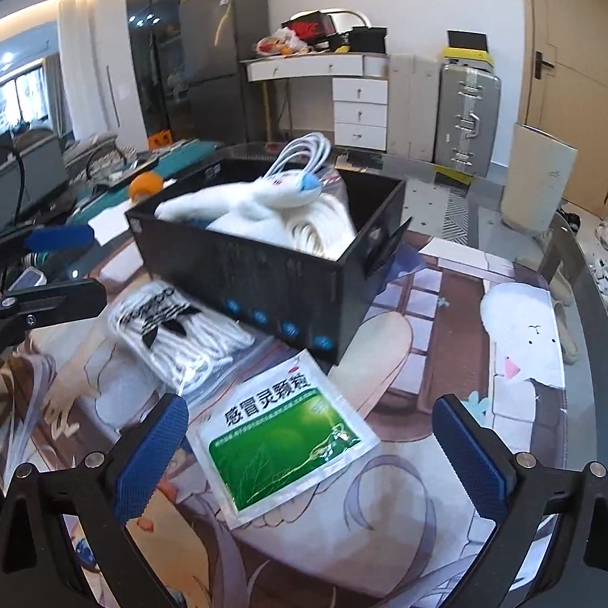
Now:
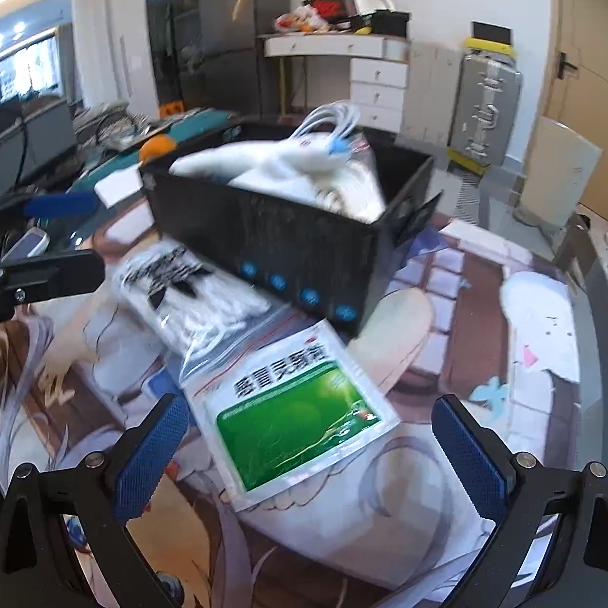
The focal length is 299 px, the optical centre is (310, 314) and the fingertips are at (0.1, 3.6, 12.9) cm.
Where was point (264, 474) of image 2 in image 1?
[254, 495]
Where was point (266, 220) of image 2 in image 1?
[243, 261]
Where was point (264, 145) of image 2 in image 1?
[240, 186]
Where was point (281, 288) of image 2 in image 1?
[264, 322]
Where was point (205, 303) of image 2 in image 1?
[194, 341]
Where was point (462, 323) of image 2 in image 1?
[441, 341]
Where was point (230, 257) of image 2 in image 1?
[215, 295]
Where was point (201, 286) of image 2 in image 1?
[190, 324]
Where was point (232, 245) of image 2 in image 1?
[216, 284]
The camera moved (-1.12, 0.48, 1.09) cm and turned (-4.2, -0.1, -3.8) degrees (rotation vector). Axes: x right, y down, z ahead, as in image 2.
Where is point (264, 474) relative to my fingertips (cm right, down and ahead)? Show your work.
In image 1: (254, 495)
Lens distortion: too large to triangulate
Depth by eye ≈ 11.5 cm
Right of the camera ≈ -2.0 cm
Down from the camera ≈ 6.9 cm
From the fingertips = (right, down, depth) - fingertips = (-2.0, 6.9, 11.5) - (0.1, 3.6, 12.9) = (-2.1, 3.3, -1.4) cm
Between the fingers? no
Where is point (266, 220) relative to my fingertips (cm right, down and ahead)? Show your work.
In image 1: (243, 261)
Lens distortion: small
Without the rotation = (243, 261) rotated by (4.2, 0.1, 3.8) degrees = (247, 234)
Parallax in x = 247 - 266 = -19 px
Pixels from centre = 247 - 310 = -63 px
Depth = (focal length × move right - pixels from centre × move ahead) / parallax = (299 × (-1.12) - (-63) × 1.09) / (-19) = (-334.88 - (-68.67)) / (-19) = -266.21 / (-19) = 14.0 cm
Right of the camera ≈ -2.1 cm
Down from the camera ≈ -4.6 cm
From the fingertips = (right, down, depth) - fingertips = (-2.1, -4.6, 14.0) - (0.1, 3.6, 12.9) = (-2.2, -8.2, 1.1) cm
Between the fingers? no
